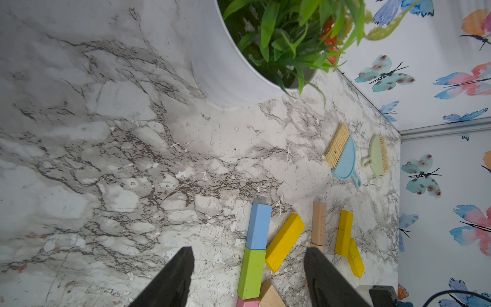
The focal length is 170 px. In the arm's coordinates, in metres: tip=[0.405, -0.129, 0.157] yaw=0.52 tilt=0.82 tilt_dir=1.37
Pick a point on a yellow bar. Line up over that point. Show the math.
Yellow bar: at (282, 244)
Where the gripper would land: (180, 212)
Offset right in the image ≈ 0.155 m
Offset up in the image ≈ -0.061 m
Image right, in the arm's axes = (cos(yaw), sin(yaw)) = (cos(0.52), sin(0.52)) = (0.868, 0.497)
Image up, in the arm's axes = (-sin(yaw), cos(yaw)) = (-0.497, 0.868)
Move = offset right × image right + offset up × image up = 0.155 × (0.868, 0.497) + (-0.061) × (-0.497, 0.868) = (0.165, 0.024) m
Goal = tip + move = (0.405, -0.129) + (0.165, 0.024) = (0.570, -0.105) m
Length of the move = √(0.165² + 0.024²) = 0.167 m
Lined up to begin with (within 0.02 m)? 0.167 ≥ 0.02, so no
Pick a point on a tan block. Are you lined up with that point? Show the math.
Tan block: at (319, 211)
Where the gripper would land: (180, 212)
Offset right in the image ≈ 0.262 m
Offset up in the image ≈ -0.024 m
Image right, in the arm's axes = (cos(yaw), sin(yaw)) = (cos(0.52), sin(0.52)) = (0.868, 0.497)
Image up, in the arm's axes = (-sin(yaw), cos(yaw)) = (-0.497, 0.868)
Move = offset right × image right + offset up × image up = 0.262 × (0.868, 0.497) + (-0.024) × (-0.497, 0.868) = (0.239, 0.109) m
Goal = tip + move = (0.405, -0.129) + (0.239, 0.109) = (0.644, -0.020) m
Length of the move = √(0.239² + 0.109²) = 0.263 m
Lined up (within 0.02 m)? 0.263 ≥ 0.02, so no
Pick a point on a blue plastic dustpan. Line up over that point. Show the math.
Blue plastic dustpan: at (343, 171)
Where the gripper would land: (180, 212)
Offset right in the image ≈ 0.373 m
Offset up in the image ≈ 0.053 m
Image right, in the arm's axes = (cos(yaw), sin(yaw)) = (cos(0.52), sin(0.52)) = (0.868, 0.497)
Image up, in the arm's axes = (-sin(yaw), cos(yaw)) = (-0.497, 0.868)
Move = offset right × image right + offset up × image up = 0.373 × (0.868, 0.497) + 0.053 × (-0.497, 0.868) = (0.297, 0.231) m
Goal = tip + move = (0.405, -0.129) + (0.297, 0.231) = (0.702, 0.102) m
Length of the move = √(0.297² + 0.231²) = 0.376 m
Lined up to begin with (within 0.02 m)? 0.376 ≥ 0.02, so no
